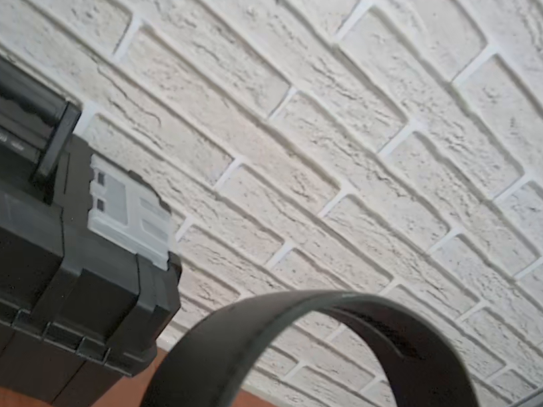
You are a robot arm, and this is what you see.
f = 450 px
The surface at <8, 377> lies at roughly 0.359m from the camera.
The range from the camera to the surface at <4, 200> is 0.296m.
The distance between the lens and the surface at <52, 114> is 0.362m.
The depth at the surface at <451, 87> is 0.585m.
Relative to the camera, the surface at <428, 80> sits at a depth of 0.573m.
